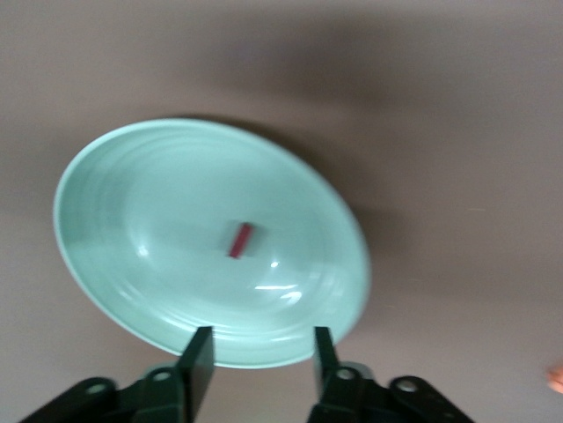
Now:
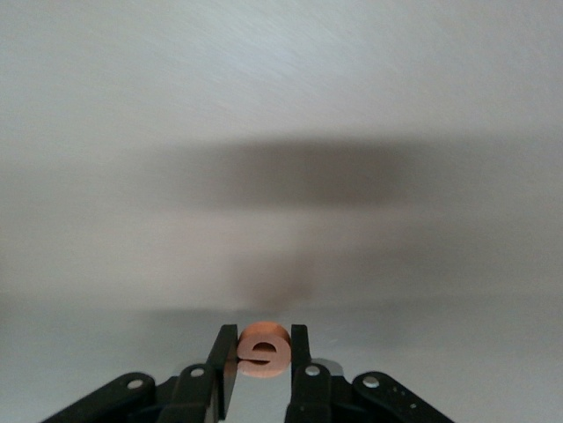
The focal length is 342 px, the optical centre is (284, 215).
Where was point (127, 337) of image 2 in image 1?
[460, 348]
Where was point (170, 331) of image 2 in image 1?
[493, 351]
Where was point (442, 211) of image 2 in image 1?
out of view
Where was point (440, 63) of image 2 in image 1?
out of view
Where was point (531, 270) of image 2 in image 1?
out of view
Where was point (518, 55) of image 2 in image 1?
out of view
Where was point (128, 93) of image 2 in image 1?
out of view
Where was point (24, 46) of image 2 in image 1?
[546, 181]
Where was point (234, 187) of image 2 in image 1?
out of view
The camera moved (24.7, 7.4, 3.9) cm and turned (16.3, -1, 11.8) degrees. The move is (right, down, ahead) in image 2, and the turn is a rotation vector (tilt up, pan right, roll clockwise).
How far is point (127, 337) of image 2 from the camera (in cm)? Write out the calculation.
Match in image 1: (460, 348)
Lens distortion: small
With the camera's turn undone = (460, 348) rotated by (-16.3, 1, -11.8) degrees = (534, 429)
Parallax in x = 534 - 127 = 407 px
Pixels from centre = 534 - 284 = 250 px
Depth = (focal length · move right - pixels from centre · move ahead) / parallax = (342 · 24.7 - 250 · 3.9) / 407 = (8447.4 - 975) / 407 = 7472.4 / 407 = 18.4 cm
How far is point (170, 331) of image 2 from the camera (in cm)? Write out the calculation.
Match in image 1: (493, 351)
Lens distortion: small
With the camera's turn undone = (493, 351) rotated by (-16.3, 1, -11.8) degrees = (573, 425)
Parallax in x = 573 - 170 = 403 px
Pixels from centre = 573 - 284 = 289 px
Depth = (focal length · move right - pixels from centre · move ahead) / parallax = (342 · 24.7 - 289 · 3.9) / 403 = (8447.4 - 1127.1) / 403 = 7320.3 / 403 = 18.2 cm
